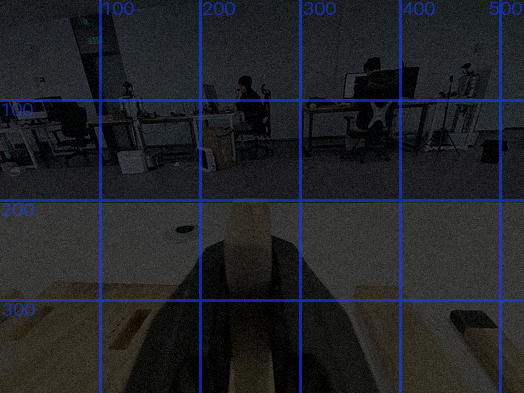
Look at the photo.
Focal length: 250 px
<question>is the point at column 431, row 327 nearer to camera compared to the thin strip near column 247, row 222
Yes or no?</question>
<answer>no</answer>
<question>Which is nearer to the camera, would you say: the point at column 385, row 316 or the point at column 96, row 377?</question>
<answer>the point at column 96, row 377</answer>
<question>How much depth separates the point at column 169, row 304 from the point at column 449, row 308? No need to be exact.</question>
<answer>around 16 cm</answer>
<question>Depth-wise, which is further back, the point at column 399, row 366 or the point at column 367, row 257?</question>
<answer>the point at column 367, row 257</answer>
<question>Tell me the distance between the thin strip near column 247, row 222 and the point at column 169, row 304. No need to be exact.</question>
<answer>around 3 cm</answer>
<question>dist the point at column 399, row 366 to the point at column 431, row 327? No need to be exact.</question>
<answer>around 8 cm</answer>
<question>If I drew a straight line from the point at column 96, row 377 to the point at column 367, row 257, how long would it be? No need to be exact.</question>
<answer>around 27 cm</answer>
